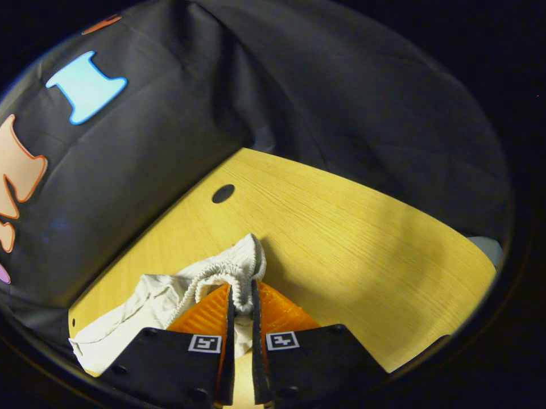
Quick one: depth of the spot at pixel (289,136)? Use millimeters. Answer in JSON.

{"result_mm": 474}

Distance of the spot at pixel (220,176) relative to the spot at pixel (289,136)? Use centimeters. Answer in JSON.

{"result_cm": 22.8}

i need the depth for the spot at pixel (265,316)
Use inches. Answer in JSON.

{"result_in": 3.3}

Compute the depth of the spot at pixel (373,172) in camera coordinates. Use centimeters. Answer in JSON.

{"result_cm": 39.5}

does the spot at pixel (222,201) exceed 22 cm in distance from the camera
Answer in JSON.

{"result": true}

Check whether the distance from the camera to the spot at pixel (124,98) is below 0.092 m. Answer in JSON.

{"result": false}

